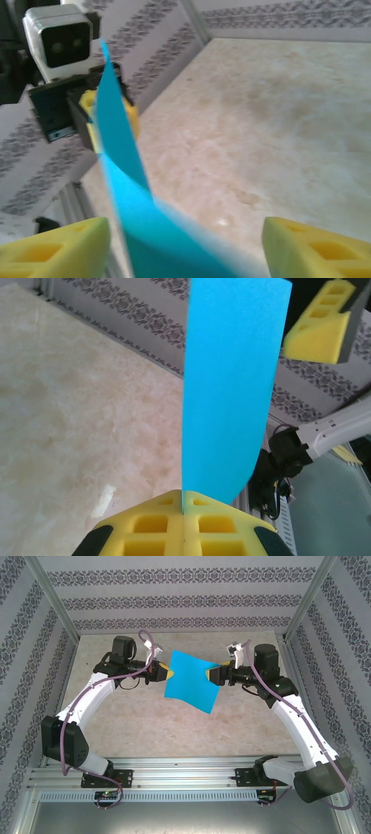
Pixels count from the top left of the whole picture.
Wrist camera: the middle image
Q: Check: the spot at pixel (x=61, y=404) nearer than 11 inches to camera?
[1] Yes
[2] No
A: [2] No
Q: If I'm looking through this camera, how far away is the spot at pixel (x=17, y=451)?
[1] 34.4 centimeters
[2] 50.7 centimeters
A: [1] 34.4 centimeters
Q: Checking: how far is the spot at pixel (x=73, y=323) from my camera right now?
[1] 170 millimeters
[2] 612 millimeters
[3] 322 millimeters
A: [2] 612 millimeters
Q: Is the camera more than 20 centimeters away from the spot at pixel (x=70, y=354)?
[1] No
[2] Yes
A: [2] Yes
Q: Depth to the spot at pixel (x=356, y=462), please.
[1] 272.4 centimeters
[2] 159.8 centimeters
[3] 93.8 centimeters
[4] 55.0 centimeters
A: [3] 93.8 centimeters
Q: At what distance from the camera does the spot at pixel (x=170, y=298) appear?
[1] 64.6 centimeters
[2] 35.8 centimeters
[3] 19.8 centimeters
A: [1] 64.6 centimeters
